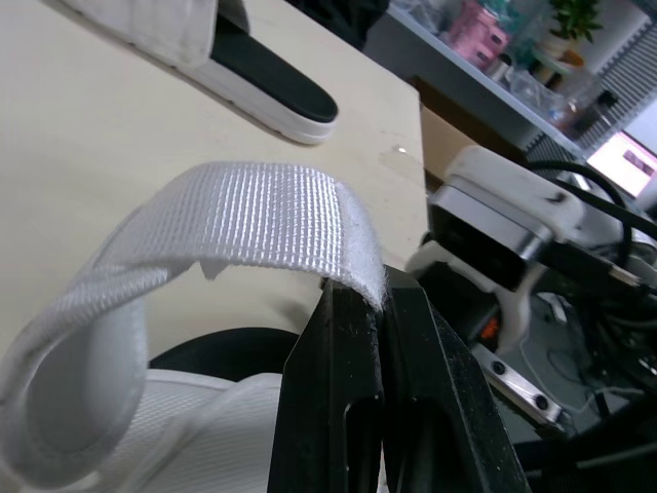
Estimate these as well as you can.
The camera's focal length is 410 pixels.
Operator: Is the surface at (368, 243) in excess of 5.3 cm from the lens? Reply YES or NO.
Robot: YES.
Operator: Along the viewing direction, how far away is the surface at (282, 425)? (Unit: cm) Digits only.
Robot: 5.8
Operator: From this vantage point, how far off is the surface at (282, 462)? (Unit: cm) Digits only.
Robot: 5.5
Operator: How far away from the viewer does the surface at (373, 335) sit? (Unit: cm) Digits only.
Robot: 6.6
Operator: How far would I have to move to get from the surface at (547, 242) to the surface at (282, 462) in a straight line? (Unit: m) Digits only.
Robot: 0.118
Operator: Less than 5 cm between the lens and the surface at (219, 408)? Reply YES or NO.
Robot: NO.
